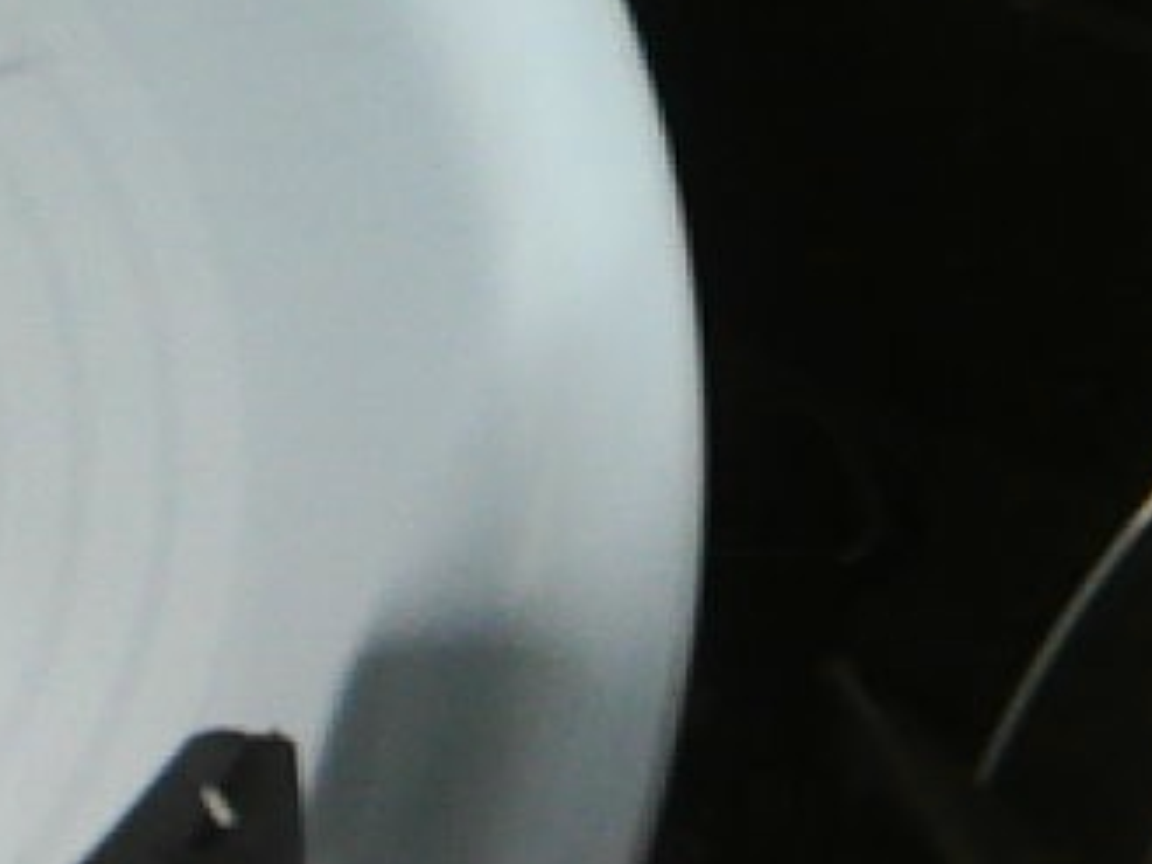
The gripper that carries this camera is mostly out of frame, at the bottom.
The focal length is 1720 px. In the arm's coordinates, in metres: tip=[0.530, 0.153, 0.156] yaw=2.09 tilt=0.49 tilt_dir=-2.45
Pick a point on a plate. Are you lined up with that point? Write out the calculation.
Plate: at (47, 285)
Going straight down, the gripper lands at: (558, 848)
Gap right in the image ≈ -0.040 m
Gap up in the image ≈ 0.043 m
Image right, in the arm's axes = (cos(yaw), sin(yaw)) = (cos(2.09), sin(2.09)) = (-0.496, 0.868)
Image up, in the arm's axes = (-sin(yaw), cos(yaw)) = (-0.868, -0.496)
Move = gap right × image right + gap up × image up = -0.040 × (-0.496, 0.868) + 0.043 × (-0.868, -0.496) = (-0.017, -0.056) m
Goal = tip + move = (0.530, 0.153) + (-0.017, -0.056) = (0.513, 0.097) m
Length of the move = √((-0.017)² + (-0.056)²) = 0.059 m
Lined up (within 0.02 m)? 0.059 ≥ 0.02, so no
